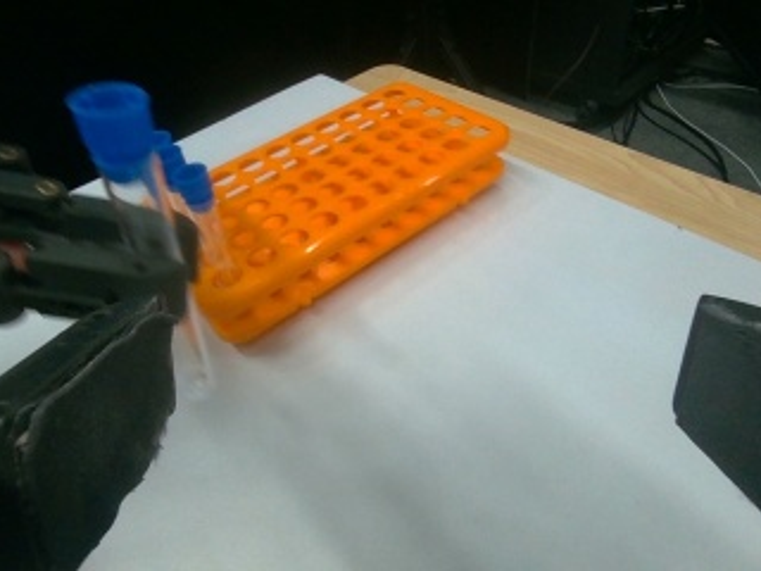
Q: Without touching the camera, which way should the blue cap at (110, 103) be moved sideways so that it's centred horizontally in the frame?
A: Right.
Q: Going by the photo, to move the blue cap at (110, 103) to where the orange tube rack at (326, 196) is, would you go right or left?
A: Right.
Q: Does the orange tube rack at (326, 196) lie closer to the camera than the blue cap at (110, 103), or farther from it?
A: Farther.
